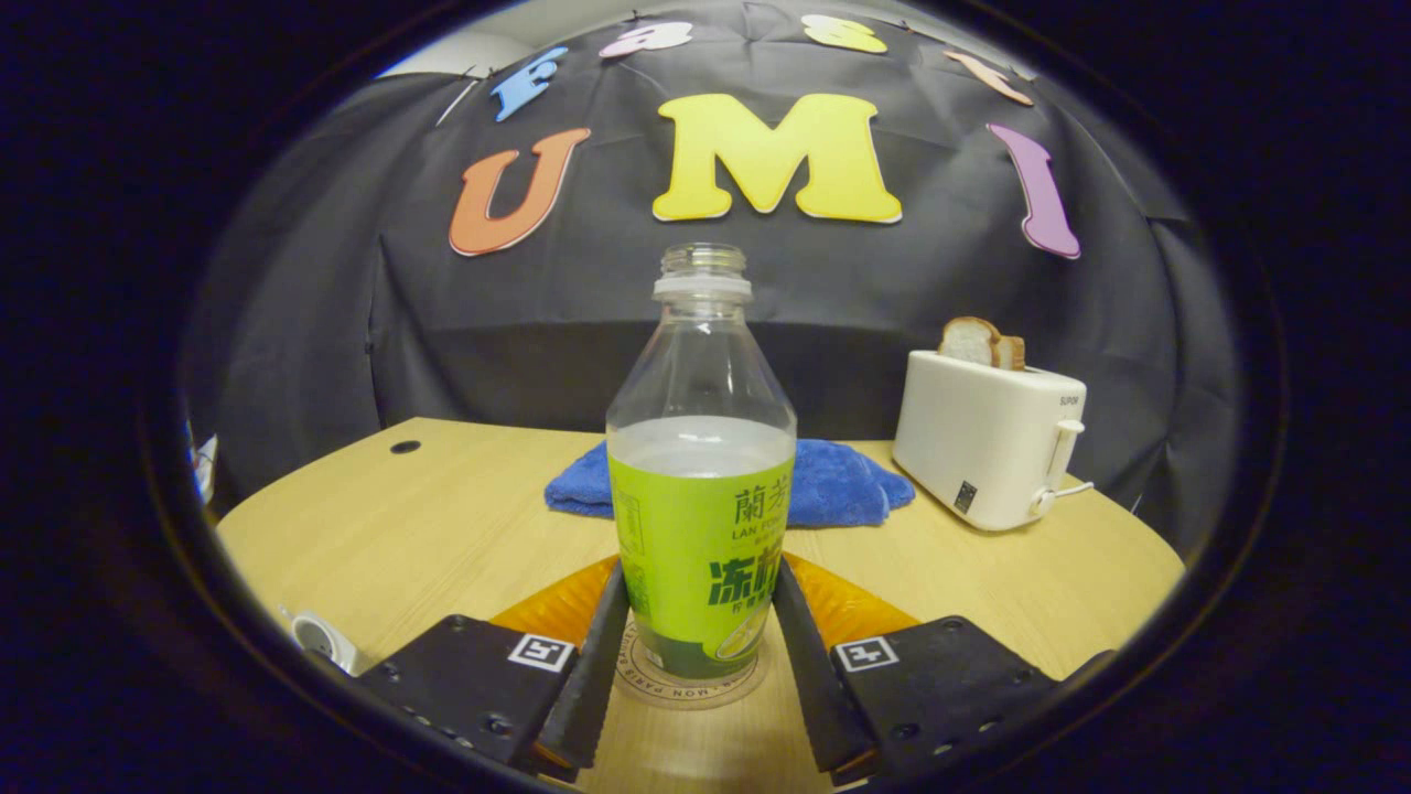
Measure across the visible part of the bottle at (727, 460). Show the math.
Physical span ≈ 5.3 cm
Edge pixels: (609, 460), (793, 460)
Span in the image = 793 - 609 = 184 px
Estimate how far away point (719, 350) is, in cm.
9.6
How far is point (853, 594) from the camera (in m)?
0.10
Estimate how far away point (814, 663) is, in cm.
6.4
